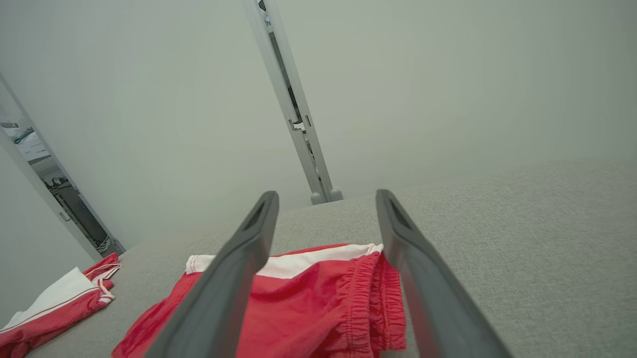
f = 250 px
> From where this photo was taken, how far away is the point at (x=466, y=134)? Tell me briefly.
The point at (x=466, y=134) appears at a camera distance of 69.3 centimetres.
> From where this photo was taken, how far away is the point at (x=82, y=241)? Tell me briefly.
The point at (x=82, y=241) appears at a camera distance of 83.8 centimetres.
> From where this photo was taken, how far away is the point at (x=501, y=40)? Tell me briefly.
The point at (x=501, y=40) appears at a camera distance of 59.4 centimetres.
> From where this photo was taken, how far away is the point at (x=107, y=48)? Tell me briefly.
The point at (x=107, y=48) appears at a camera distance of 73.8 centimetres.
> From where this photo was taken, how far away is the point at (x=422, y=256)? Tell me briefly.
The point at (x=422, y=256) appears at a camera distance of 7.7 centimetres.
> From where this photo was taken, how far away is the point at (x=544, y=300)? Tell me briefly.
The point at (x=544, y=300) appears at a camera distance of 20.1 centimetres.
